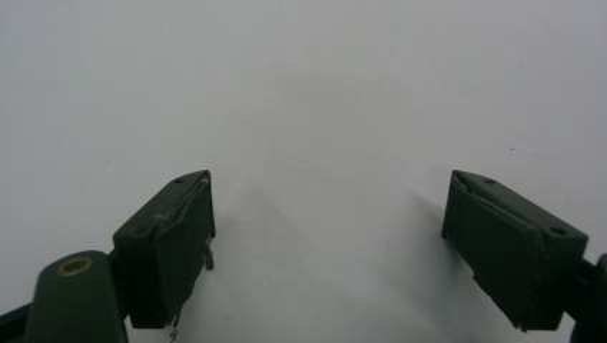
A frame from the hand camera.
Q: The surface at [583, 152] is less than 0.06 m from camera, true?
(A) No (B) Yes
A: A
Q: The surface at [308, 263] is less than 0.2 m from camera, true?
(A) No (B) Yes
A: B
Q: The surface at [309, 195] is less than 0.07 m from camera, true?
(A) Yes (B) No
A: B
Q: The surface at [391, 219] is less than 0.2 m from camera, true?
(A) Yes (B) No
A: A
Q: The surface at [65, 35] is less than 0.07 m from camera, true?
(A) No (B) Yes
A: A
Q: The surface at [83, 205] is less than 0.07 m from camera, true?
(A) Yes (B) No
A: B
